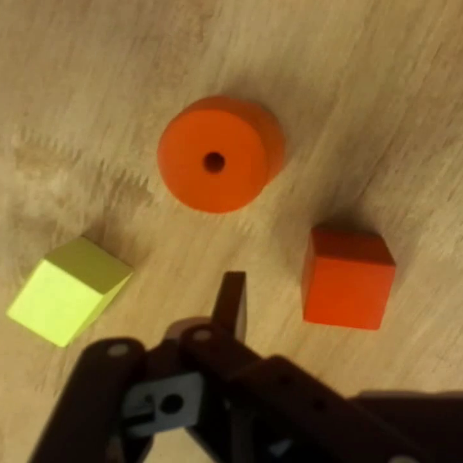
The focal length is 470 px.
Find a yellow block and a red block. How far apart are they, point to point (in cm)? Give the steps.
Yellow block: pixel (77, 280), depth ≈ 18.7 cm
Red block: pixel (348, 274), depth ≈ 18.2 cm
Offset in the image plane ≈ 10.7 cm
Depth offset = 18.7 - 18.2 = 0.5 cm
Distance = √(offset in the image plane² + depth offset²) = √(10.7² + 0.5²) = 10.7 cm
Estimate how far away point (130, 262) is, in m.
0.22
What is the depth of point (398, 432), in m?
0.08
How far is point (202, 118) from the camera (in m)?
0.15
